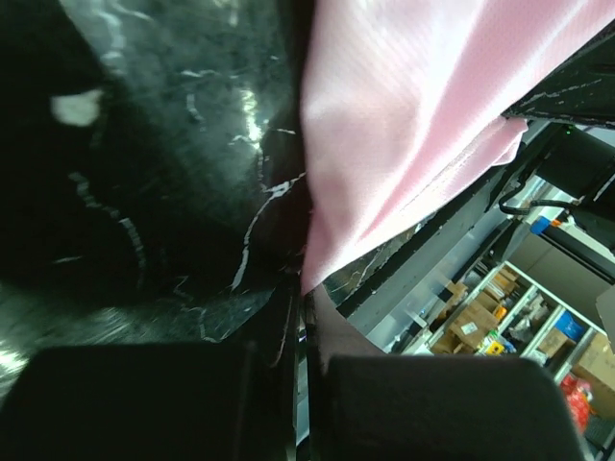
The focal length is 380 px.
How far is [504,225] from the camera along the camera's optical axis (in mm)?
769

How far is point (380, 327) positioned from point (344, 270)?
9.89 inches

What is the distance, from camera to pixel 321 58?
0.079 metres

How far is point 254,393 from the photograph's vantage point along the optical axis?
0.131 feet

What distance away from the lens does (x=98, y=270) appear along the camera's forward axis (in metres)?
0.076

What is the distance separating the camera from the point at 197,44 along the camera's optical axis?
0.060 m

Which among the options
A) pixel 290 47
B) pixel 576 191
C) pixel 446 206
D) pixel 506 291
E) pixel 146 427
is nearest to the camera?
pixel 146 427

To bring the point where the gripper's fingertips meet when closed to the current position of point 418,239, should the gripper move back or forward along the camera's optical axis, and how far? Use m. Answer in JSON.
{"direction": "forward", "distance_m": 0.156}

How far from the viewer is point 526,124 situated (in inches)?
7.60

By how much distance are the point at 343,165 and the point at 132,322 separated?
7.0cm

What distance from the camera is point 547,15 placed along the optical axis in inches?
4.30

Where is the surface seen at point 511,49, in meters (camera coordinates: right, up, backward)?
(0.062, 0.056, -0.113)

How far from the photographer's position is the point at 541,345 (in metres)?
3.484

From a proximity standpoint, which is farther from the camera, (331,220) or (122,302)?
(331,220)

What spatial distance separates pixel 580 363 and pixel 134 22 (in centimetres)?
429.1

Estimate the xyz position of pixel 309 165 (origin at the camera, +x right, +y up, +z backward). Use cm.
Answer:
(0.0, 1.9, -10.6)

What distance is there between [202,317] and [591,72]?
192 mm

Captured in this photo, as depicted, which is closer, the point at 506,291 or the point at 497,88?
the point at 497,88

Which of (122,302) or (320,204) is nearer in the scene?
(122,302)

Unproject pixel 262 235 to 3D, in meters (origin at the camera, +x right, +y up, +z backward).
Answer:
(-0.014, -0.001, -0.115)

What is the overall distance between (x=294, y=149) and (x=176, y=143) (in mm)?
36

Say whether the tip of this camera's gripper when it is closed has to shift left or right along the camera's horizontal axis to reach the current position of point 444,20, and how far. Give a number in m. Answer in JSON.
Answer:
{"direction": "right", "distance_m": 0.034}

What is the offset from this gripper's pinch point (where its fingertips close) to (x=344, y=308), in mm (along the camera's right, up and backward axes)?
(28, -35, -125)

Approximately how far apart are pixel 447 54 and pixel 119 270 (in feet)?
0.319

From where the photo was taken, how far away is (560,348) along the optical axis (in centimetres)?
346.7

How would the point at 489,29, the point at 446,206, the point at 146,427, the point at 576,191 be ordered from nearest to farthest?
the point at 146,427
the point at 489,29
the point at 446,206
the point at 576,191

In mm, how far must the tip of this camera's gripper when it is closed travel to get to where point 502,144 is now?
124
